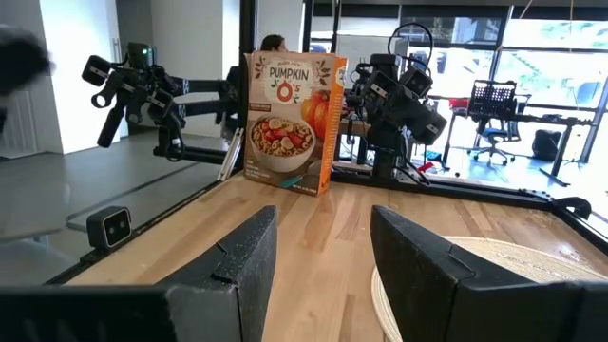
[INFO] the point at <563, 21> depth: 3.56 metres
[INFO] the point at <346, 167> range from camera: 0.82 metres
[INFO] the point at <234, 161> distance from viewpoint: 0.76 metres
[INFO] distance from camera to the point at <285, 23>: 3.26 metres
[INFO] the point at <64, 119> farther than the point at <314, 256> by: 2.85 metres
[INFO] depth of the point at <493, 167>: 3.46 metres
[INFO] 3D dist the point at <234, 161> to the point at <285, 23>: 2.94 metres
